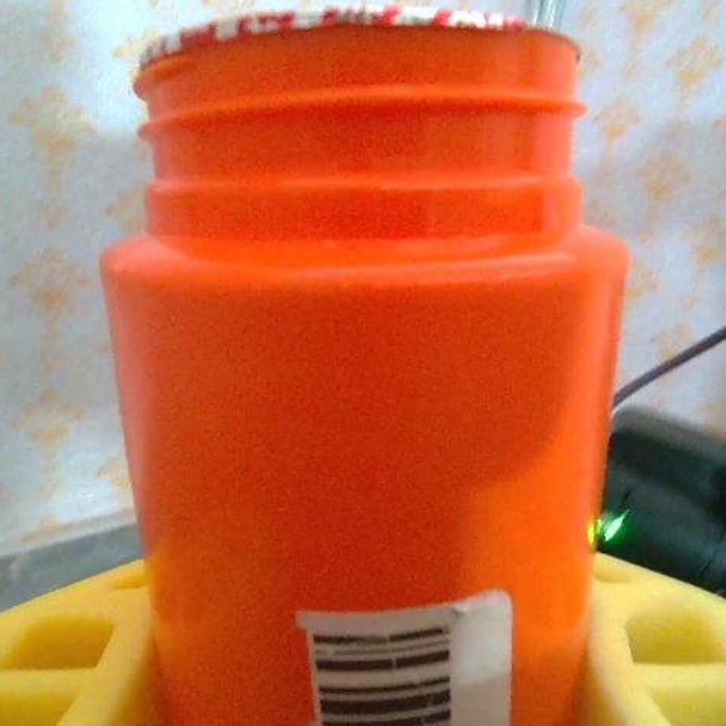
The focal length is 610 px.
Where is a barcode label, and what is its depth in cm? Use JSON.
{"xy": [403, 657], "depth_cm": 5.5}
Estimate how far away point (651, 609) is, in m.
0.068
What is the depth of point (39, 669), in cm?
6.6
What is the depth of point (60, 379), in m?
0.528
